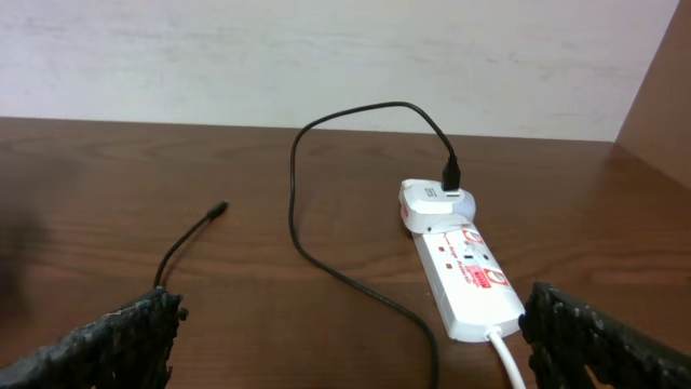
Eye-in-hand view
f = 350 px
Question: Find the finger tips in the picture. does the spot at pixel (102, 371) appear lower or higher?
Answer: In the picture, the spot at pixel (102, 371) appears lower than the finger tips.

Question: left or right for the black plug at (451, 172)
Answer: Going by the photo, right.

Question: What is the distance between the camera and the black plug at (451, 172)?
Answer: It's about 339mm away.

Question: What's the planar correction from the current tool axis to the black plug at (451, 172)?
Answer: Move the gripper 104mm right and 51mm down.

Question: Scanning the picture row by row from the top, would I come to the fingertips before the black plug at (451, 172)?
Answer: No.

